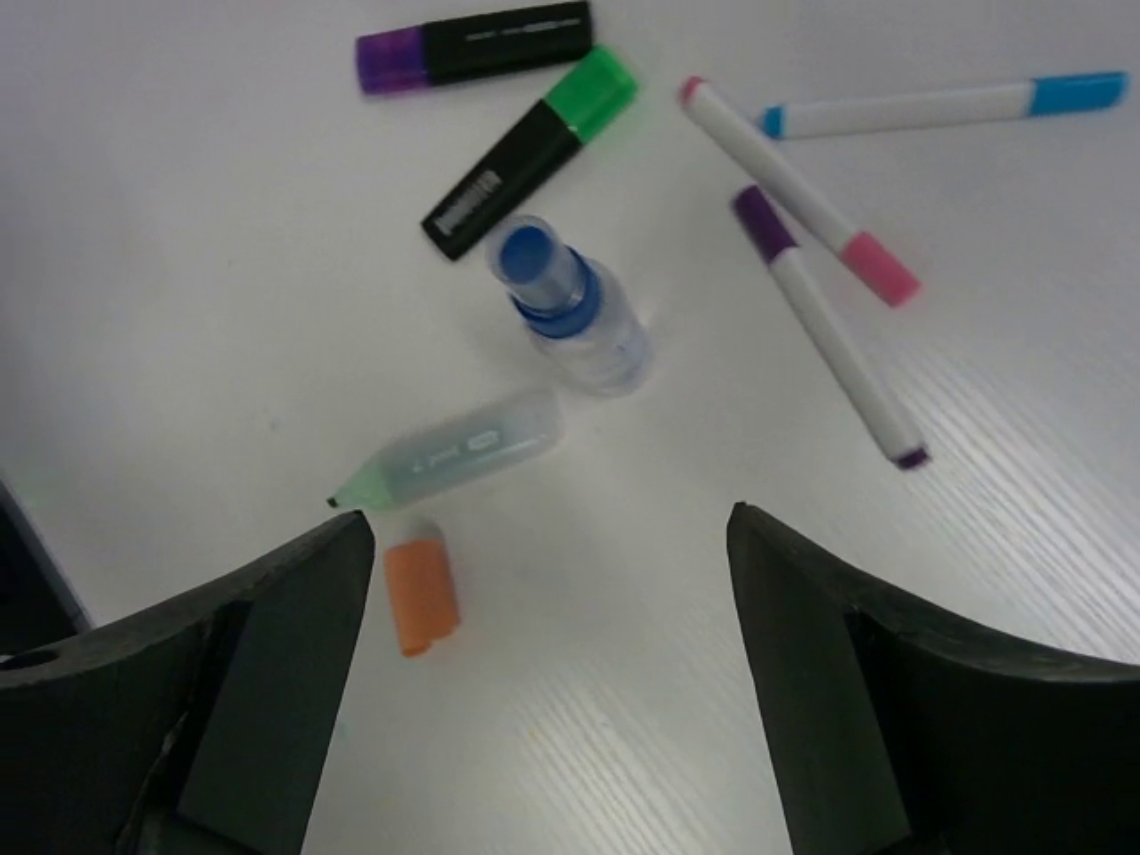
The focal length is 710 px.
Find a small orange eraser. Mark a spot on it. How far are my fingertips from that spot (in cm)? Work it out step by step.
Where the fingertips would meet: at (549, 524), depth ≈ 14.9 cm
Small orange eraser: at (417, 569), depth ≈ 28.1 cm
Ahead = object depth − fingertip depth = 28.1 − 14.9 = 13.2 cm
Right of the fingertips ≈ -5.7 cm
Down from the fingertips ≈ 3.5 cm
Total distance = √(ahead² + right² + down²) = √(13.2² + (-5.7)² + 3.5²) = 14.8 cm
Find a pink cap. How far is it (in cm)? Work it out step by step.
Location: (868, 259)
Edge pixels: (850, 241), (907, 298)
Size in the image = √((907 − 850)² + (298 − 241)²) = 81 px
Actual size ≈ 2.9 cm
Depth = focal length × actual size / size in the image = 710 × 2.9 / 81 = 25.4 cm
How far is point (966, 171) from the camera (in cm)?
25.8
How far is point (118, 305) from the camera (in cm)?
34.1
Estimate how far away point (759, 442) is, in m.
0.27
